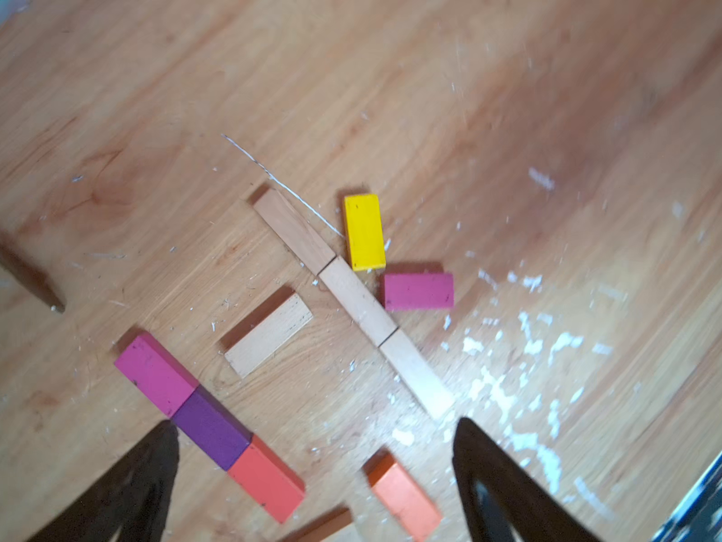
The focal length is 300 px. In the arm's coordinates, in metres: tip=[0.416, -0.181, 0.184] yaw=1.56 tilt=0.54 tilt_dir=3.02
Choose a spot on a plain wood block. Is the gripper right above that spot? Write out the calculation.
Plain wood block: pixel (288, 319)
Going straight down, the gripper lands at: (304, 338)
Gap right in the image ≈ -0.013 m
Gap up in the image ≈ 0.018 m
Image right, in the arm's axes = (cos(yaw), sin(yaw)) = (cos(1.56), sin(1.56)) = (0.011, 1.000)
Image up, in the arm's axes = (-sin(yaw), cos(yaw)) = (-1.000, 0.011)
Move = gap right × image right + gap up × image up = -0.013 × (0.011, 1.000) + 0.018 × (-1.000, 0.011) = (-0.018, -0.013) m
New position = tip + move = (0.416, -0.181) + (-0.018, -0.013) = (0.398, -0.194) m
Distance to move = √((-0.018)² + (-0.013)²) = 0.022 m
Lined up (within 0.02 m)? 0.022 ≥ 0.02, so no
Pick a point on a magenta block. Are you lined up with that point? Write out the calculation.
Magenta block: pixel (146, 364)
Going straight down, the gripper lands at: (304, 338)
Gap right in the image ≈ -0.125 m
Gap up in the image ≈ -0.013 m
Image right, in the arm's axes = (cos(yaw), sin(yaw)) = (cos(1.56), sin(1.56)) = (0.011, 1.000)
Image up, in the arm's axes = (-sin(yaw), cos(yaw)) = (-1.000, 0.011)
Move = gap right × image right + gap up × image up = -0.125 × (0.011, 1.000) + (-0.013) × (-1.000, 0.011) = (0.012, -0.125) m
New position = tip + move = (0.416, -0.181) + (0.012, -0.125) = (0.428, -0.306) m
Distance to move = √(0.012² + (-0.125)²) = 0.126 m
Lined up (within 0.02 m)? 0.126 ≥ 0.02, so no
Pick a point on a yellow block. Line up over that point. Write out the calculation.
Yellow block: pixel (360, 206)
Going straight down, the gripper lands at: (304, 338)
Gap right in the image ≈ 0.047 m
Gap up in the image ≈ 0.105 m
Image right, in the arm's axes = (cos(yaw), sin(yaw)) = (cos(1.56), sin(1.56)) = (0.011, 1.000)
Image up, in the arm's axes = (-sin(yaw), cos(yaw)) = (-1.000, 0.011)
Move = gap right × image right + gap up × image up = 0.047 × (0.011, 1.000) + 0.105 × (-1.000, 0.011) = (-0.104, 0.048) m
New position = tip + move = (0.416, -0.181) + (-0.104, 0.048) = (0.312, -0.133) m
Distance to move = √((-0.104)² + 0.048²) = 0.115 m
Lined up to begin with (within 0.02 m)? 0.115 ≥ 0.02, so no
